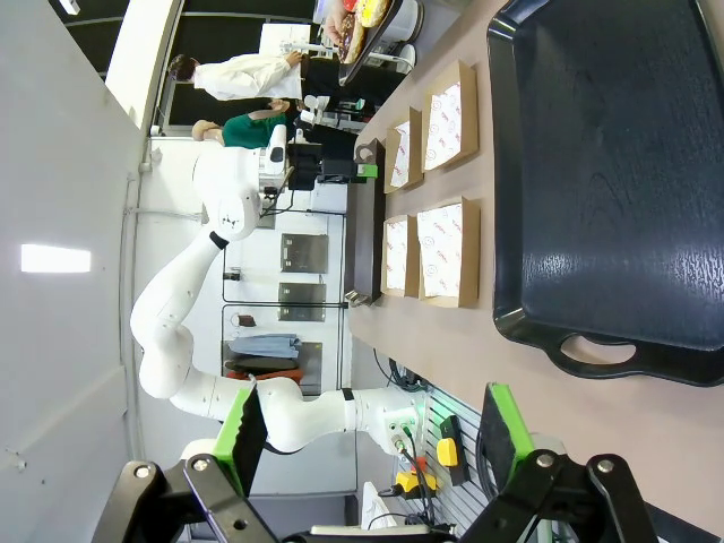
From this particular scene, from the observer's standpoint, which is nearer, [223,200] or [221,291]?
[223,200]

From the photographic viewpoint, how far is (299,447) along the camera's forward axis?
3.061ft

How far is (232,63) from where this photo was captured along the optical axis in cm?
211.4

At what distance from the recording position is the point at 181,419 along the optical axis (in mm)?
3916

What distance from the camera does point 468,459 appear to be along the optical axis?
2.542ft

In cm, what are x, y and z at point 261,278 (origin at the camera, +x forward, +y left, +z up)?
(412.6, 103.0, 2.0)

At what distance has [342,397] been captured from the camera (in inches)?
40.74

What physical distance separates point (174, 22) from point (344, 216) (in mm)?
2897

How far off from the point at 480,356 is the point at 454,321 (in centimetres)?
8.4

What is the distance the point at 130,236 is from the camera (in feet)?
11.745

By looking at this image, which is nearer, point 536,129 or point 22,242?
point 536,129

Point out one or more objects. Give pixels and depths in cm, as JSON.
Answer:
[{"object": "large black tray", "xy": [611, 170], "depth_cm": 29.4}]

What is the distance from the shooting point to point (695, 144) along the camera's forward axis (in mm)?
209

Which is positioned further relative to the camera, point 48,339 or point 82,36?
point 82,36

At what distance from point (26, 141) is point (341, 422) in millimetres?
2257

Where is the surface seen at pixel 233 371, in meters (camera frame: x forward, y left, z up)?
(3.977, 1.311, -0.923)

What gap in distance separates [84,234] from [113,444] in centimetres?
195.9

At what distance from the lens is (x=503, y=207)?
1.403 feet
